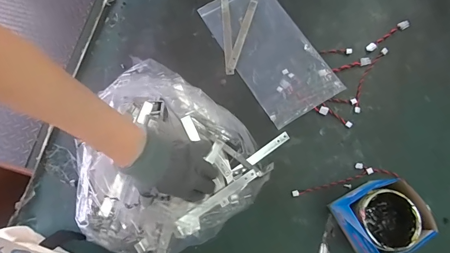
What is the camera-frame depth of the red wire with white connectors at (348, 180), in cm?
57.3
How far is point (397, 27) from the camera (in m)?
0.640
